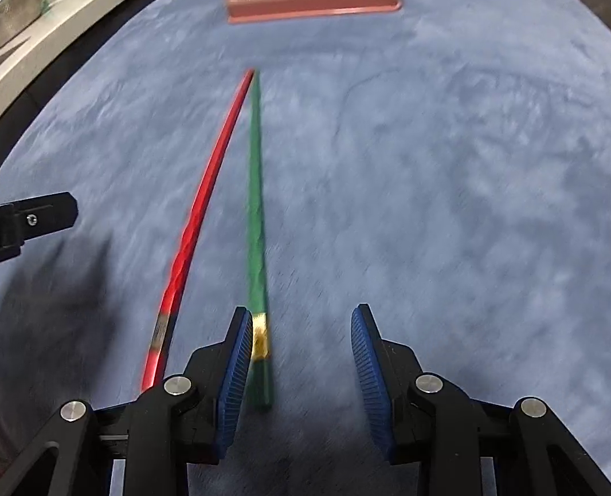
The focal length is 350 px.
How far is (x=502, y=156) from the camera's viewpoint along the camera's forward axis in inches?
6.98

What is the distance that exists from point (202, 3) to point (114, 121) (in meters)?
0.26

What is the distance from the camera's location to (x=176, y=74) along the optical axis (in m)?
0.28

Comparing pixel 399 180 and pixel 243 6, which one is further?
pixel 243 6

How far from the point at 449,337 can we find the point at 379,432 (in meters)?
0.07

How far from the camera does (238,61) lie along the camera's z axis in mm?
274

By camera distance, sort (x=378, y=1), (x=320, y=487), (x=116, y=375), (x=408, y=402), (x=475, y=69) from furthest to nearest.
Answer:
(x=378, y=1)
(x=475, y=69)
(x=116, y=375)
(x=320, y=487)
(x=408, y=402)

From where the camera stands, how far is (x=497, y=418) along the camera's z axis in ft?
0.23

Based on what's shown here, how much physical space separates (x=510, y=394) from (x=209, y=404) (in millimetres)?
115

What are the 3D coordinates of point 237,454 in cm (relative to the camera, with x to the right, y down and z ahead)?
(-2.7, 8.4, 12.5)

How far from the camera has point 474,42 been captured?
242 mm

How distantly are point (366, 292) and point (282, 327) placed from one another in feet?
0.13

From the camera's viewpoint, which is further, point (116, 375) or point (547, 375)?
point (116, 375)

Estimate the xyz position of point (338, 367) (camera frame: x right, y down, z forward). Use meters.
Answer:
(0.013, 0.049, 0.138)

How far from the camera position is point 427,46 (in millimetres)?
246

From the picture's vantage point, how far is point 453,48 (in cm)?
24.0

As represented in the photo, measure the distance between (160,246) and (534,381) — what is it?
19.6cm

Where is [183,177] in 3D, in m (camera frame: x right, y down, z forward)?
(-0.076, -0.044, 0.210)

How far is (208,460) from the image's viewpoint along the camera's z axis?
0.219 feet

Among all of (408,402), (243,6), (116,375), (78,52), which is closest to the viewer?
(408,402)

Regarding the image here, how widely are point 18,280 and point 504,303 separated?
0.984ft

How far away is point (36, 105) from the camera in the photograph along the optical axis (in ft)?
1.25

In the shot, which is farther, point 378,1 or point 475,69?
point 378,1
